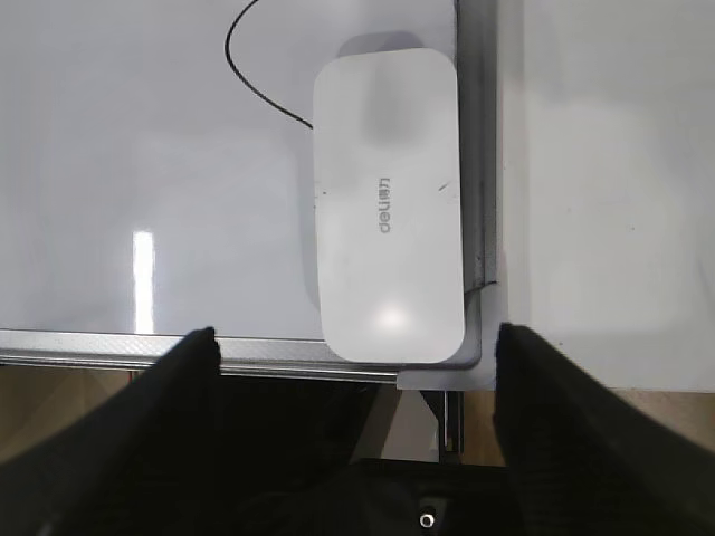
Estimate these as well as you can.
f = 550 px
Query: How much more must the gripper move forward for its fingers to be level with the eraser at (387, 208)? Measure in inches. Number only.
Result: 4.4
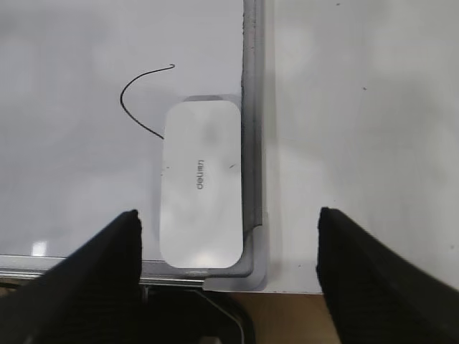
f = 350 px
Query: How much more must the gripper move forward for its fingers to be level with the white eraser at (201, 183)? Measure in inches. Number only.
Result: 5.1
